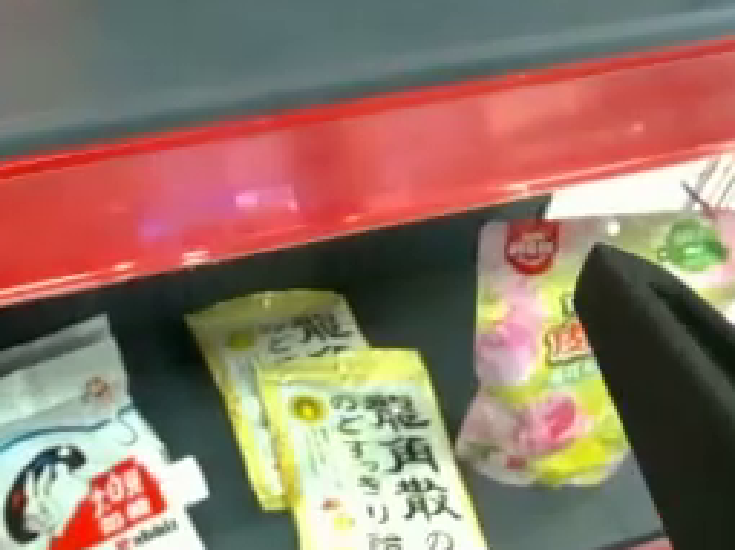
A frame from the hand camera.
(1) How far does the camera sit from the point at column 283, row 453, in meters?
Solution: 0.67
(2) What depth would a depth sensor at the camera report for the point at column 381, row 275, in meters?
Solution: 0.84
(3) Distance of the point at column 298, row 427 from camera < 1.3 meters? (Y/N)
Solution: Y
(4) Which is closer to the camera if you compare the point at column 4, row 300 and the point at column 716, row 133?
Solution: point at column 4, row 300
(5) Which has more distance from the camera: the point at column 162, row 67 or the point at column 108, row 447?
Solution: point at column 108, row 447
(6) Calculate the distance from the point at column 298, row 427 to the point at column 283, row 453. Measure in meters.
Solution: 0.02
(7) I want to know how far the point at column 108, row 447 is from the point at column 4, row 300. Measure in meters.
Solution: 0.38
(8) what is distance between the point at column 716, row 133 and the point at column 381, row 275
Measure in meters.
Solution: 0.50
